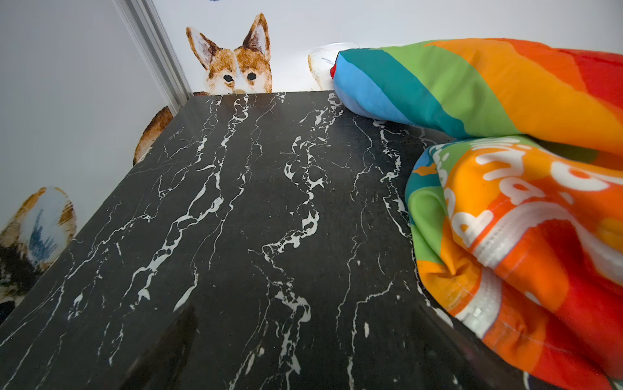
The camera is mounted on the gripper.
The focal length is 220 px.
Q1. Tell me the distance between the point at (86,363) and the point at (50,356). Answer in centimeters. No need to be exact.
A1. 3

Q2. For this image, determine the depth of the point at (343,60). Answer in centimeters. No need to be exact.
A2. 31

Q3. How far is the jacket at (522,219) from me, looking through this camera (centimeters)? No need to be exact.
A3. 13

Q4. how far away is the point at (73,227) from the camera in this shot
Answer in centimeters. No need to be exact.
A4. 27

